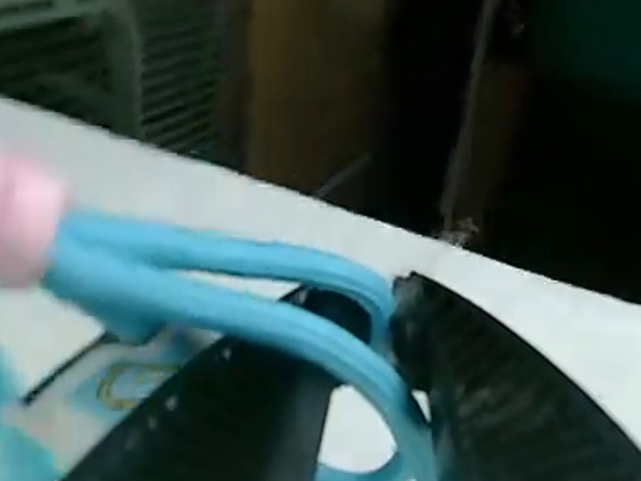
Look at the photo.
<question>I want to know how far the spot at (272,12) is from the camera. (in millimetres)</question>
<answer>1154mm.</answer>
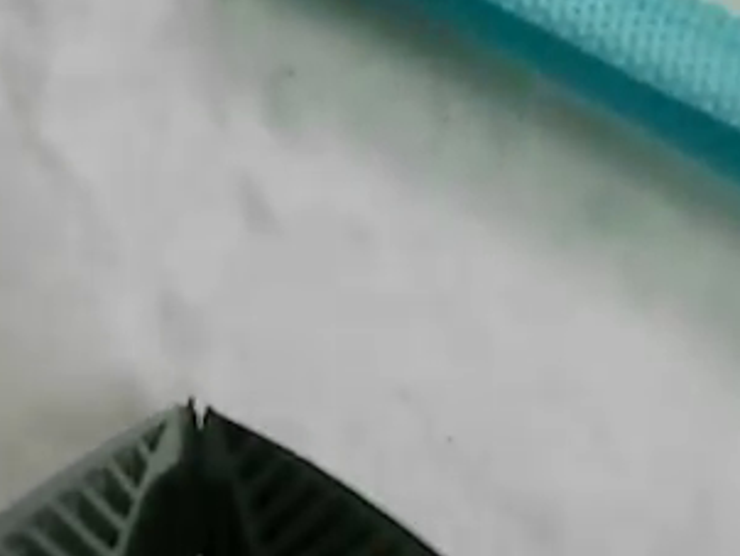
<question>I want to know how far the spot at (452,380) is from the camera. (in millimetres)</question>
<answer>134mm.</answer>
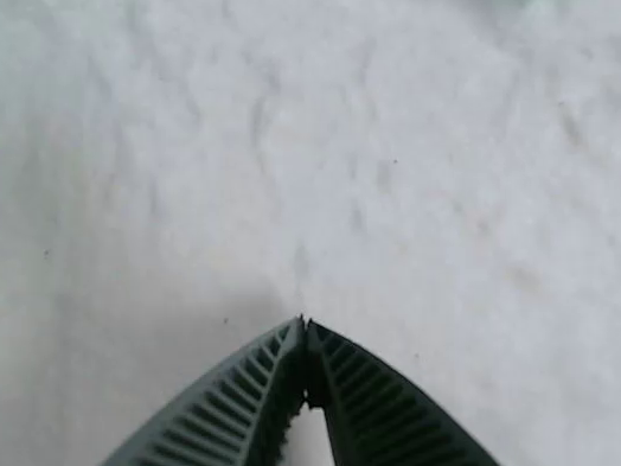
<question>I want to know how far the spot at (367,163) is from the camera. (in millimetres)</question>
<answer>143mm.</answer>
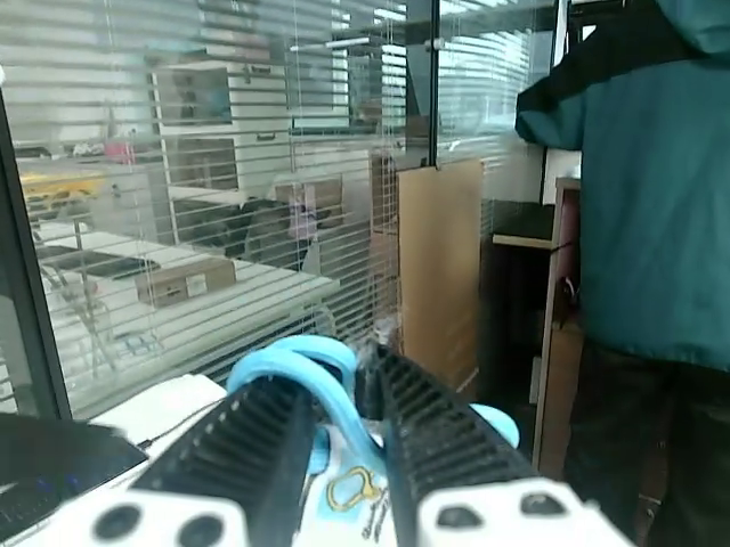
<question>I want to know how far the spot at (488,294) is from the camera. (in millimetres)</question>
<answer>1635mm.</answer>
